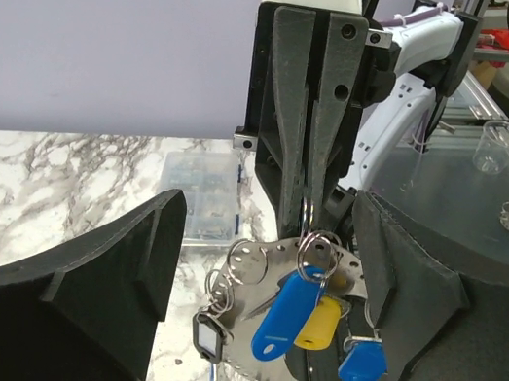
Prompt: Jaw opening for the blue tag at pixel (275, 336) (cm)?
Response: 1.7 cm wide.

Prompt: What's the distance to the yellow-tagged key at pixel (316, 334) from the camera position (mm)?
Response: 181 mm, roughly.

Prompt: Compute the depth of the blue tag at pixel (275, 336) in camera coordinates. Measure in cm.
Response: Around 16.9 cm.

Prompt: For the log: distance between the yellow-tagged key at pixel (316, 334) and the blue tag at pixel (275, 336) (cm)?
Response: approx 2.3 cm

